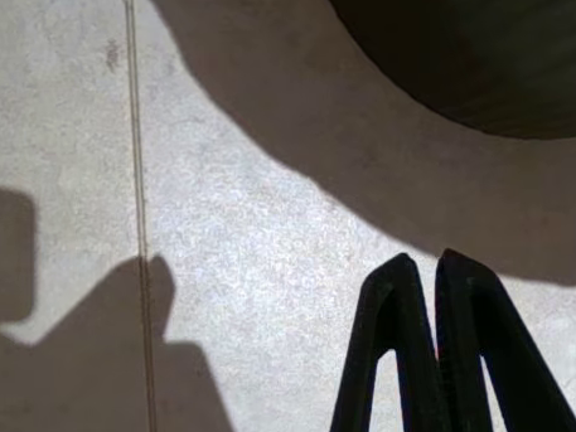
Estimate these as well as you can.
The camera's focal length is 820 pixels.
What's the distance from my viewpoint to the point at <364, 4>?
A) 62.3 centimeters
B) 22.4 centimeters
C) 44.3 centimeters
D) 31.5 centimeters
D
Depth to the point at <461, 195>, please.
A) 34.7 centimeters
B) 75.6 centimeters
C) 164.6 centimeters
A
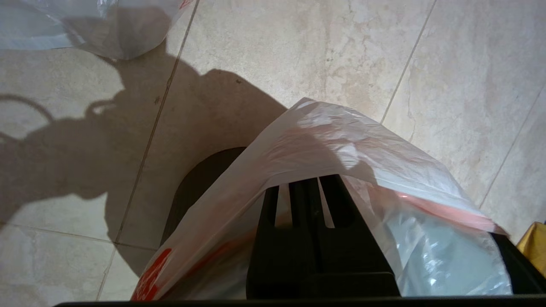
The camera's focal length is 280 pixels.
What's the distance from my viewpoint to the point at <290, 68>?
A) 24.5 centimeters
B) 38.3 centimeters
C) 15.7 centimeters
B
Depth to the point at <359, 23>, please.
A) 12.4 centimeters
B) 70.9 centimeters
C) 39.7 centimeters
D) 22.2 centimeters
C
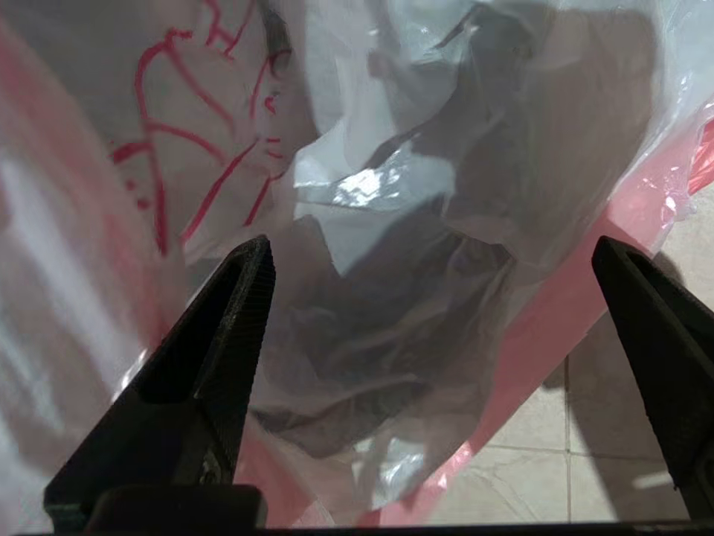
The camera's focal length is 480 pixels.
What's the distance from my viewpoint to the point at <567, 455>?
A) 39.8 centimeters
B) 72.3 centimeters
A
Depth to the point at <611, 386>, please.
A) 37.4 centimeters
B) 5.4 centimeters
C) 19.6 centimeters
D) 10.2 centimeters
A
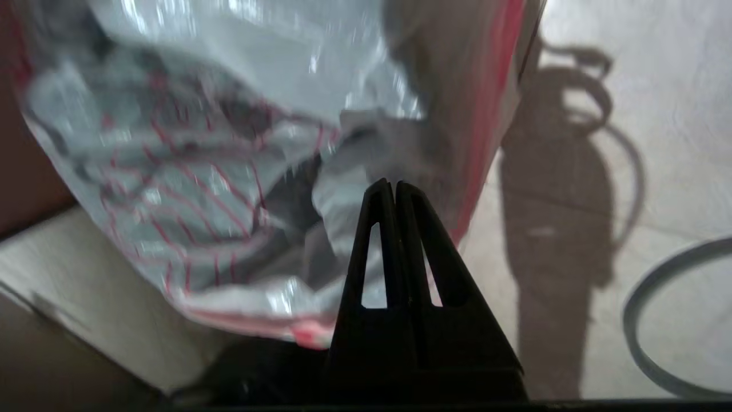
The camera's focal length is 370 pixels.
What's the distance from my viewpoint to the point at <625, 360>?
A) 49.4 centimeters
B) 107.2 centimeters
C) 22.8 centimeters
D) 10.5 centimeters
A
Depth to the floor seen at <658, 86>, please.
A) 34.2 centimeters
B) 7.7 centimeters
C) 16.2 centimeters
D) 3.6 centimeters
A
